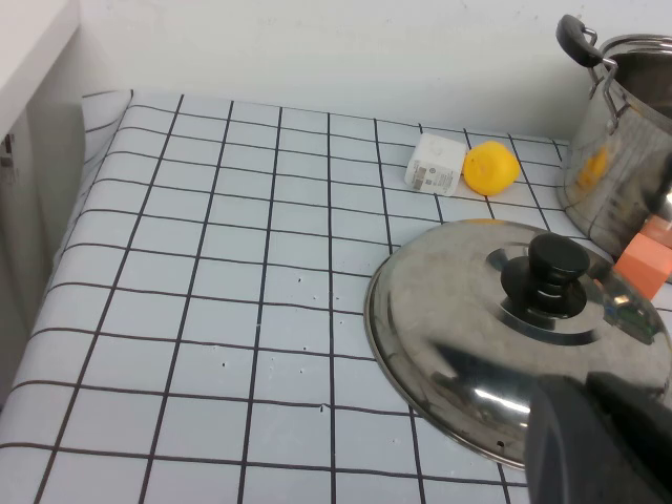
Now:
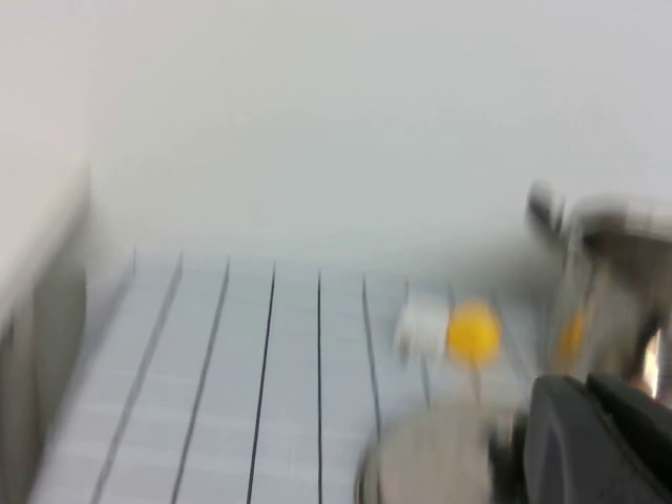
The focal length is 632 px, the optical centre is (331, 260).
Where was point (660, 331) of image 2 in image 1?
out of view
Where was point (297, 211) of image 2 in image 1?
[306, 37]
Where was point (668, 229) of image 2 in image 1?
out of view
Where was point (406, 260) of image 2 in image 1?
[424, 94]
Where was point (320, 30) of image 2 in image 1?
out of view
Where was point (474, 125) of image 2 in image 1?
out of view
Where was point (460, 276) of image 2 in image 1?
[480, 112]
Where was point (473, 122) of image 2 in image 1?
out of view
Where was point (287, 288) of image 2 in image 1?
[295, 123]
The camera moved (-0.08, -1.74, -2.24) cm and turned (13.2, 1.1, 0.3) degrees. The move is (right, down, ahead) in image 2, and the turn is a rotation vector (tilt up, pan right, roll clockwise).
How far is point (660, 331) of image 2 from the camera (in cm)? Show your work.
In image 1: out of view, so can't triangulate
Depth ≈ 49.0 cm
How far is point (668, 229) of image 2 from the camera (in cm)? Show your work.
In image 1: out of view, so can't triangulate
Depth ≈ 64.4 cm
